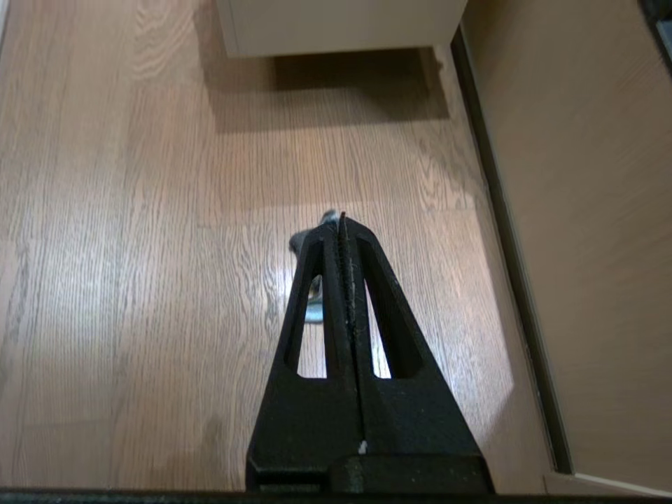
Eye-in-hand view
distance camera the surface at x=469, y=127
Roughly 33.6 inches
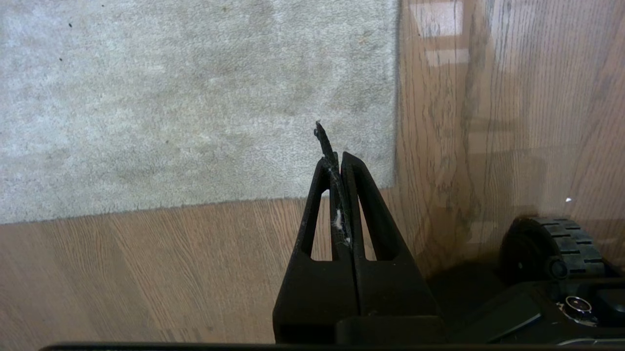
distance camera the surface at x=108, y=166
Roughly 19.5 inches
